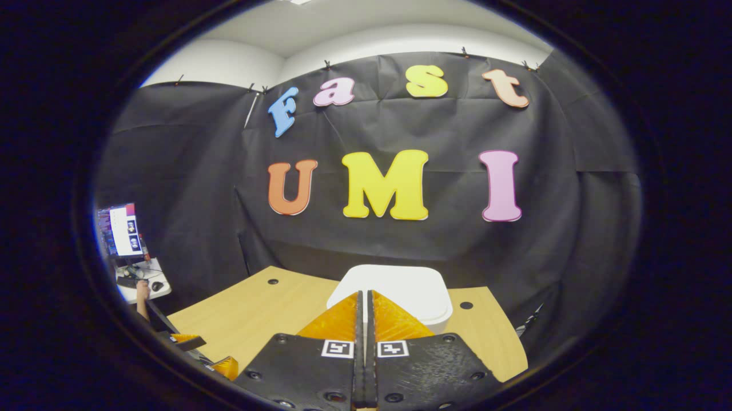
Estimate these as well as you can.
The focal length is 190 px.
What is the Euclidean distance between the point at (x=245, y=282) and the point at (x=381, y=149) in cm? 95.4 cm
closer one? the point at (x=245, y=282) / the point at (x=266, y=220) the point at (x=245, y=282)
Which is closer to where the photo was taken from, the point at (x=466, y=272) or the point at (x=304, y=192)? the point at (x=466, y=272)
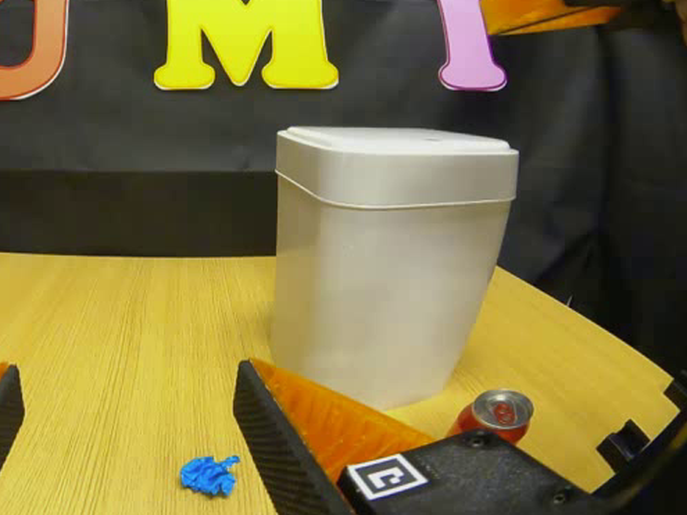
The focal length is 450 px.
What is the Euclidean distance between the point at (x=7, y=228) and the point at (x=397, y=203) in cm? 69.5 cm
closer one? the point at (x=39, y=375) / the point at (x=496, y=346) the point at (x=39, y=375)
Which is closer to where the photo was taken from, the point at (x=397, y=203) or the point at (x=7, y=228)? the point at (x=397, y=203)
